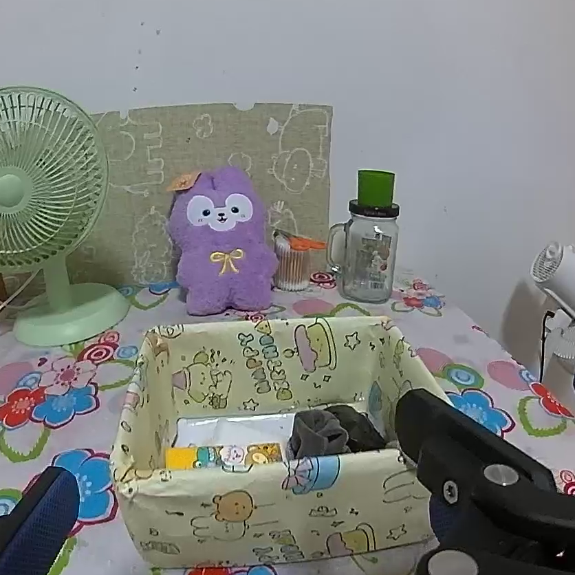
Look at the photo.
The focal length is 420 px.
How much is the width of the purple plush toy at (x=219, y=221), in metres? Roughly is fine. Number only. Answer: 0.12
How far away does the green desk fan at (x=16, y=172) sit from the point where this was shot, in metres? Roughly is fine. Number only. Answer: 0.36
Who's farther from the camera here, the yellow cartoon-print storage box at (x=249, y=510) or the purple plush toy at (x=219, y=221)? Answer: purple plush toy
